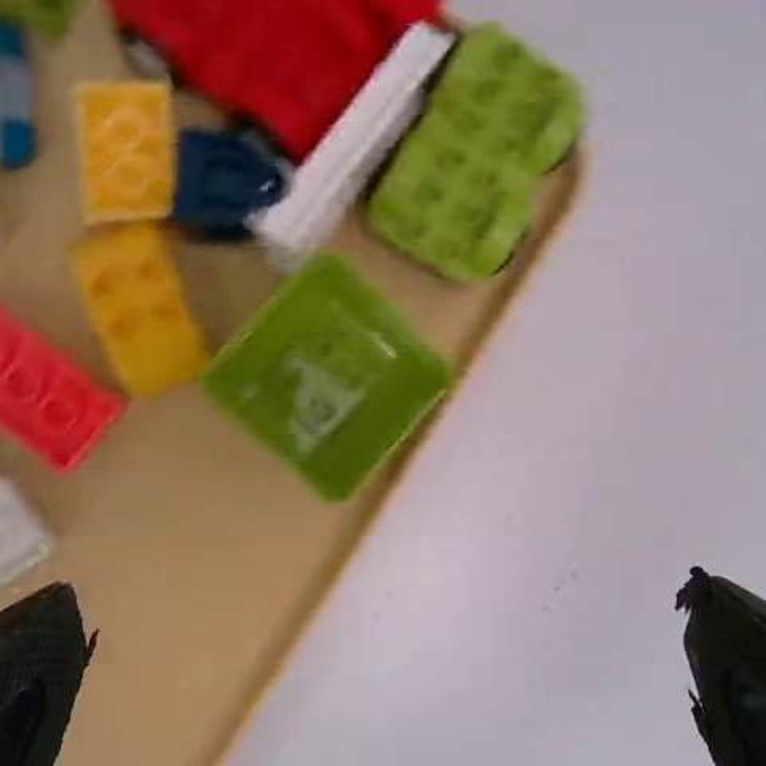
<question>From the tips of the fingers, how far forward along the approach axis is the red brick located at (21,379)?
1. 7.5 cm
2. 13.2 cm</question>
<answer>2</answer>
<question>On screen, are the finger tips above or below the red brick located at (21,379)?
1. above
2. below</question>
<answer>2</answer>
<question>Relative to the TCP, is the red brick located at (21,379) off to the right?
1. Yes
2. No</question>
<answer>2</answer>
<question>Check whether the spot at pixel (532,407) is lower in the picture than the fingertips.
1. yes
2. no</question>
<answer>2</answer>
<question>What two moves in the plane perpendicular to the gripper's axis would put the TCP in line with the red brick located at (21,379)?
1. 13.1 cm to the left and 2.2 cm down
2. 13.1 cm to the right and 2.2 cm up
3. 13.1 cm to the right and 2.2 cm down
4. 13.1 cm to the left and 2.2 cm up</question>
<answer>1</answer>
